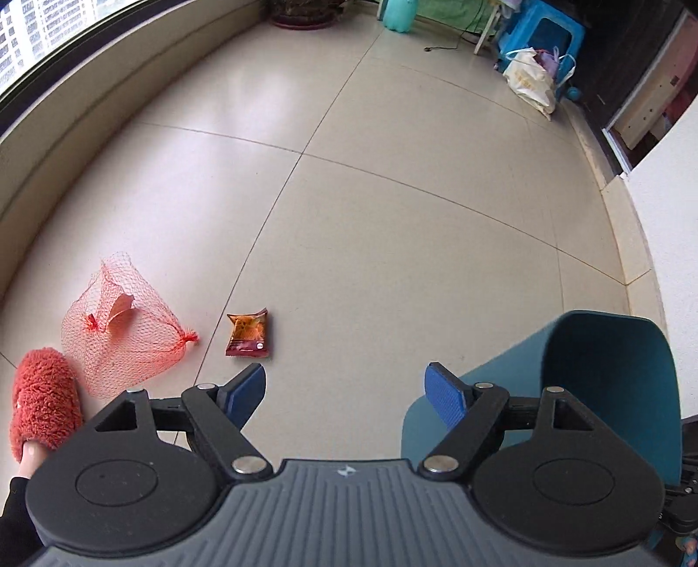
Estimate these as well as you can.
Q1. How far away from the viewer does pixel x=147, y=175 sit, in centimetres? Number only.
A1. 50.2

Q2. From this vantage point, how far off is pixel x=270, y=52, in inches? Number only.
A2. 30.0

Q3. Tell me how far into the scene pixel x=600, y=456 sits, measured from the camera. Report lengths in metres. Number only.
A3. 0.049

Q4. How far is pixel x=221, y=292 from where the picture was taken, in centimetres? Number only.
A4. 43.9

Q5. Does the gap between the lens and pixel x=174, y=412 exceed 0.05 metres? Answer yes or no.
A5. Yes

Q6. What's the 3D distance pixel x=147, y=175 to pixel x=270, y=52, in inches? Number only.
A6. 22.7

